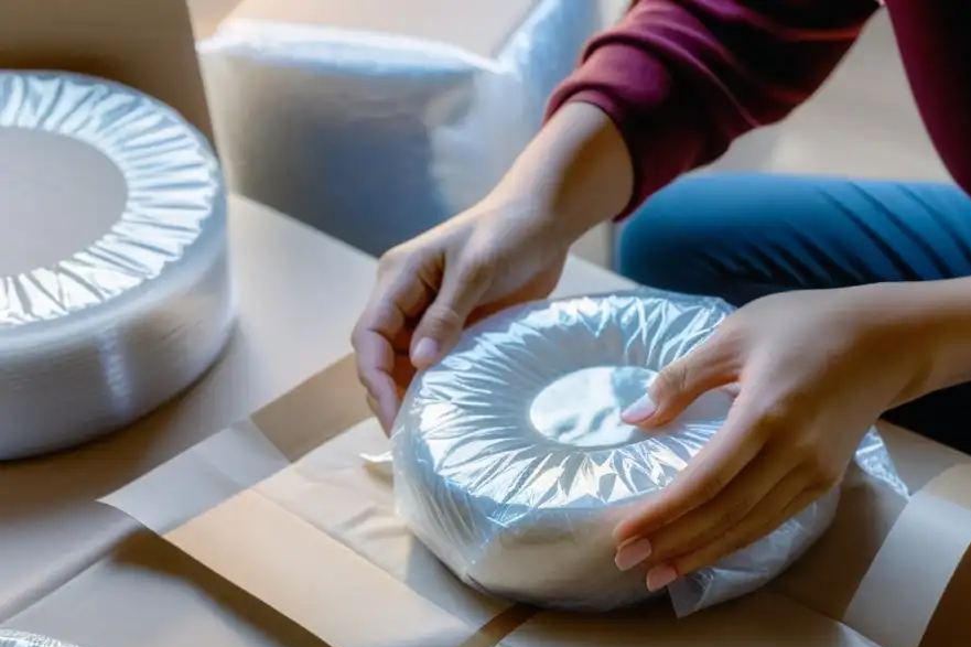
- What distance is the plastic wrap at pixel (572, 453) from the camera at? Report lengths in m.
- roughly 0.764 meters
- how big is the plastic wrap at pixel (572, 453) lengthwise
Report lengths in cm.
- roughly 21.5 centimeters
